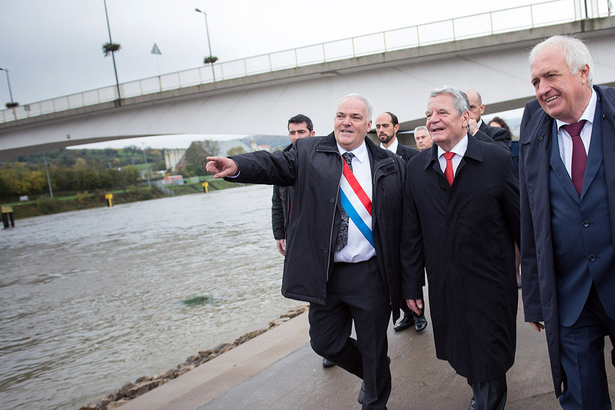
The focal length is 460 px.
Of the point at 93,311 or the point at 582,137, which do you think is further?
the point at 93,311

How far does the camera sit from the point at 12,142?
83.1 feet

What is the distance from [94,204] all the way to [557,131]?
76.4 metres

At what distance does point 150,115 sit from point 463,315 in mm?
20944

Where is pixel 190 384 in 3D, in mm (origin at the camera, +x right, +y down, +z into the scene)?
(-1071, 1637, 4215)

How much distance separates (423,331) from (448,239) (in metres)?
2.13

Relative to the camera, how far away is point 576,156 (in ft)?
7.07

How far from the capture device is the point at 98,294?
35.6 feet

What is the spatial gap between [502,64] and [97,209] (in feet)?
186

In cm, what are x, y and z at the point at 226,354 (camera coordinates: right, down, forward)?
(-86, 159, 489)

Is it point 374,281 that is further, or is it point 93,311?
point 93,311

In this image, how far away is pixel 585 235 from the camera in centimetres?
208

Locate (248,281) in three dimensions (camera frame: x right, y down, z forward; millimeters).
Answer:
(-1286, 1666, 10125)

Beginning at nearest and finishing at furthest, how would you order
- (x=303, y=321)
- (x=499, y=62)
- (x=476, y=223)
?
(x=476, y=223), (x=303, y=321), (x=499, y=62)

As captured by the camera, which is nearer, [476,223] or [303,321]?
[476,223]

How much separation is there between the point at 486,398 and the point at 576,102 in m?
1.79

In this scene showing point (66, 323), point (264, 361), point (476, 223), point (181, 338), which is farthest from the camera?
point (66, 323)

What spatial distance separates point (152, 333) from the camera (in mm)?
7242

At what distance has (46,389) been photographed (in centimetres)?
559

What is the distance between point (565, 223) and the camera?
2152 millimetres

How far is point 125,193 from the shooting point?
76.6 m

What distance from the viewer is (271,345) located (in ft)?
16.1

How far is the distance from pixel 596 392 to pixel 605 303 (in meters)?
0.43
